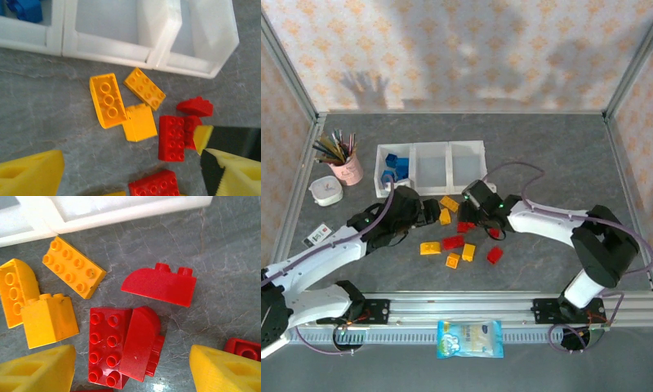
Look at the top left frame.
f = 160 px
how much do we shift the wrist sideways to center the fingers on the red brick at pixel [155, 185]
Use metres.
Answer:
0.032 m right
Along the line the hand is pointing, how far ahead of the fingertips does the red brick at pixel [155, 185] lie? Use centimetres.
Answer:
~6.3 cm
